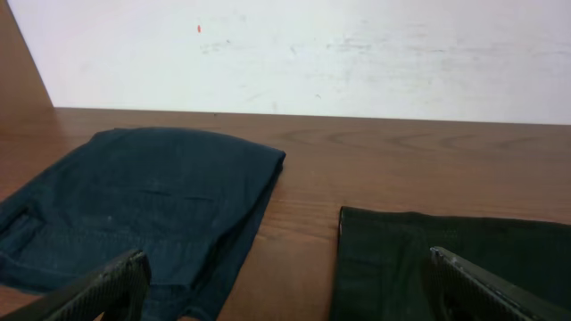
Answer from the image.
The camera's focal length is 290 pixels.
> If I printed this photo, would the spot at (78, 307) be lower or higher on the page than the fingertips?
In the photo, the spot at (78, 307) appears lower than the fingertips.
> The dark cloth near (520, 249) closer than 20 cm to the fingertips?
no
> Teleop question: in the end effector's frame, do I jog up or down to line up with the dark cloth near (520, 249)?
Move down.
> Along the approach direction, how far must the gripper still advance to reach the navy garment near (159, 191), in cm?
19.8 cm ahead.
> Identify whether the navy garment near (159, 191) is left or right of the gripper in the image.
Pretty sure it's left.
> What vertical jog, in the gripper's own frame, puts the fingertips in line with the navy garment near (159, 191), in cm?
Move the gripper 9.6 cm down.
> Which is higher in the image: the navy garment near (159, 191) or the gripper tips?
In the image, the navy garment near (159, 191) appears higher than the gripper tips.
